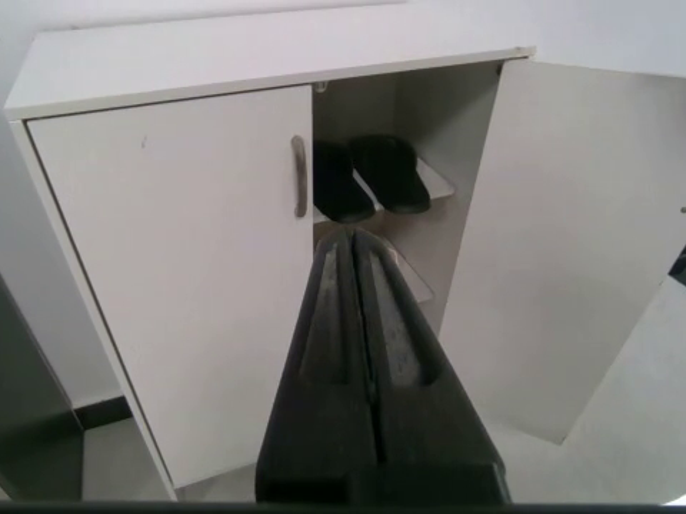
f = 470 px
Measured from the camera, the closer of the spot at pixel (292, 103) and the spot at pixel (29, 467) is the spot at pixel (292, 103).
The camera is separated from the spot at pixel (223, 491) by 0.830 m.
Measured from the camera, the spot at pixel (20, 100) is 0.365 m away.
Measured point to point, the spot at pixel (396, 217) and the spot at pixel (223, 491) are 0.592 m apart.
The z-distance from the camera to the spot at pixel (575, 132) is 0.532 m.
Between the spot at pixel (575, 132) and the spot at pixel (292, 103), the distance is 0.320 m.
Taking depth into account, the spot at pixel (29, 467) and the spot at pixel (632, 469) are 1.053 m apart.
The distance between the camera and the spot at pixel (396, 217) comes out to 0.848 m.
